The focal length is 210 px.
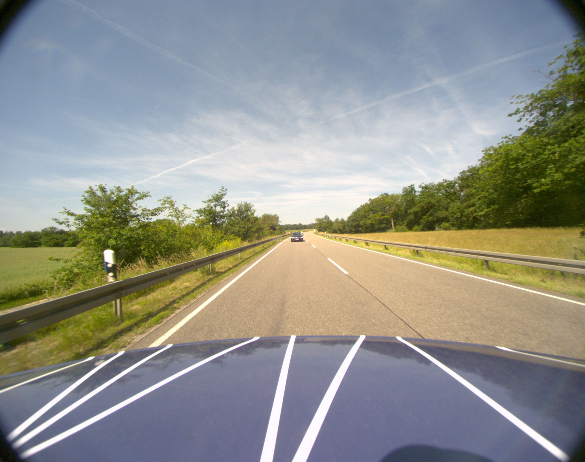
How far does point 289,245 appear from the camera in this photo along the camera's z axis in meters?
23.4

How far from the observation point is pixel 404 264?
9.47 meters

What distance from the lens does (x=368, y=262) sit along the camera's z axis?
33.9 ft

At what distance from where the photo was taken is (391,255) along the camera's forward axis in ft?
42.1

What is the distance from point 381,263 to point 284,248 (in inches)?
435

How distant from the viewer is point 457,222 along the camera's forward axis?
69.5 m

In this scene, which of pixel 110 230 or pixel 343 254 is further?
pixel 343 254

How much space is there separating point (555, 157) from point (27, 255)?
2418 inches

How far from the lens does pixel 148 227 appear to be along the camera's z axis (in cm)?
1104

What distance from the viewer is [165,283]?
4788 mm

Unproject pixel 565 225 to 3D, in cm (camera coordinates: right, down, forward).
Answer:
(5504, -147, 4167)

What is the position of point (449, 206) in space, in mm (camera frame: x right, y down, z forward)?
(54947, -9619, 72479)

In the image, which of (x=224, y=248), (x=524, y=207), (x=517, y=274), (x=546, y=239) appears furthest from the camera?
(x=546, y=239)

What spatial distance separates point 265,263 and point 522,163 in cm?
1151

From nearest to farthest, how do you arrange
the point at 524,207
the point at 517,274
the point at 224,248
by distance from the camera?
the point at 517,274 → the point at 524,207 → the point at 224,248

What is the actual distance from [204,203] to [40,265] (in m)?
20.0

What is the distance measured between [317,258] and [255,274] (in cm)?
510

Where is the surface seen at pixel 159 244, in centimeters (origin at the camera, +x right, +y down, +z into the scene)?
(-773, 64, 1179)

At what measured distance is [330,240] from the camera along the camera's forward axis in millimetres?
33091

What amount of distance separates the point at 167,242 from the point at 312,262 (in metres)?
9.15

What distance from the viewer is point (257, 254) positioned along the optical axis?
1517 centimetres

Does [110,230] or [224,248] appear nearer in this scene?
[110,230]

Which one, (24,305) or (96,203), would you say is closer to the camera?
(96,203)
